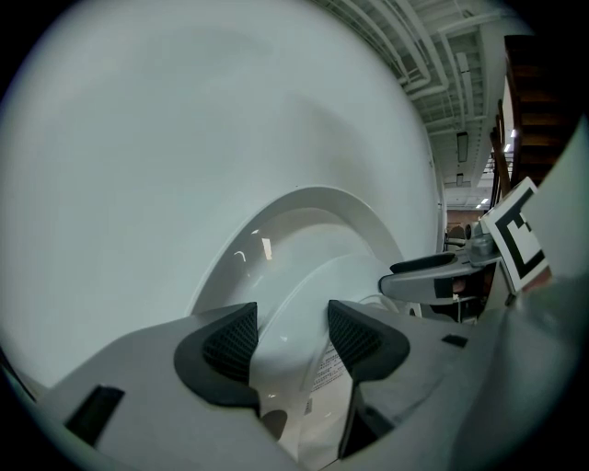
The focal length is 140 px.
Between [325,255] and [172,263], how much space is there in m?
0.182

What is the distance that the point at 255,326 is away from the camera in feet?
0.283

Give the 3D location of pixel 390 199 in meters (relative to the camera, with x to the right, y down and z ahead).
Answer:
(0.303, -0.113, 0.374)

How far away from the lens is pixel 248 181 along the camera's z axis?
16.2cm

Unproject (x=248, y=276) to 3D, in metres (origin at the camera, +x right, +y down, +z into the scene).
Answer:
(-0.044, 0.041, 0.132)

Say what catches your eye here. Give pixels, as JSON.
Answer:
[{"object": "fine-print label", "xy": [327, 370]}, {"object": "toilet seat", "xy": [293, 325]}]

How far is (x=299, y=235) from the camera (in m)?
0.173

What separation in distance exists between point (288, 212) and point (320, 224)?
55 millimetres

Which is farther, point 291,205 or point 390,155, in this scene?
point 390,155

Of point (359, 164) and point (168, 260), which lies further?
point (359, 164)

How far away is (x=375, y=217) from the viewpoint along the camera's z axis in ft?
0.635

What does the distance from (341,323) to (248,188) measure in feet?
0.541

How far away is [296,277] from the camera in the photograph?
0.161 m

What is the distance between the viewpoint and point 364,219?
0.663 feet

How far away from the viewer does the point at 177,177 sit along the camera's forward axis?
0.397 ft

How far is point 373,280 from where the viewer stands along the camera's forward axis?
0.410ft

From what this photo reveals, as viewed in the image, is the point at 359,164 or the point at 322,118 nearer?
the point at 322,118

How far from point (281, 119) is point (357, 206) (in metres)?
0.185
